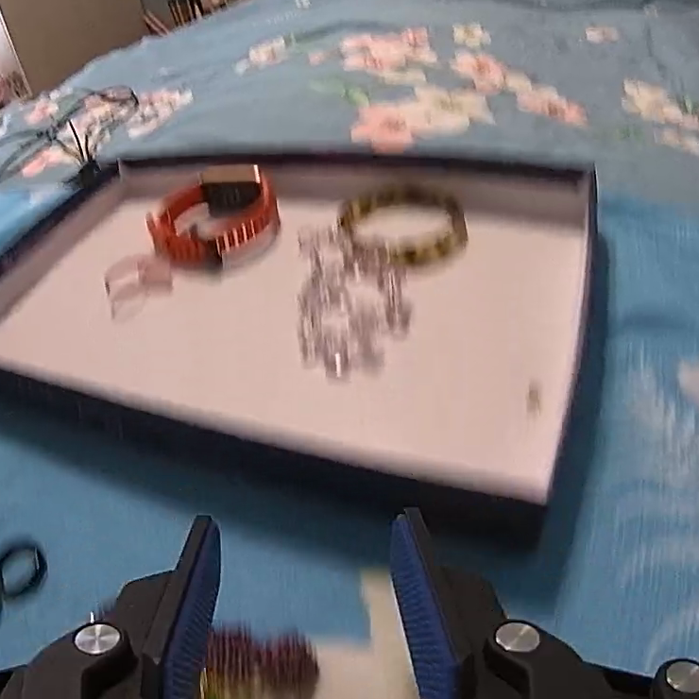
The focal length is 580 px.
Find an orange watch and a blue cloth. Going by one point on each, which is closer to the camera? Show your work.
Orange watch: pixel (237, 196), depth ≈ 30.7 cm
Blue cloth: pixel (652, 563), depth ≈ 13.8 cm
Depths: 13.8 < 30.7
Answer: blue cloth
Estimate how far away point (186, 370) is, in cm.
23.5
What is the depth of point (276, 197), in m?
0.318
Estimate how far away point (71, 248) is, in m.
0.338
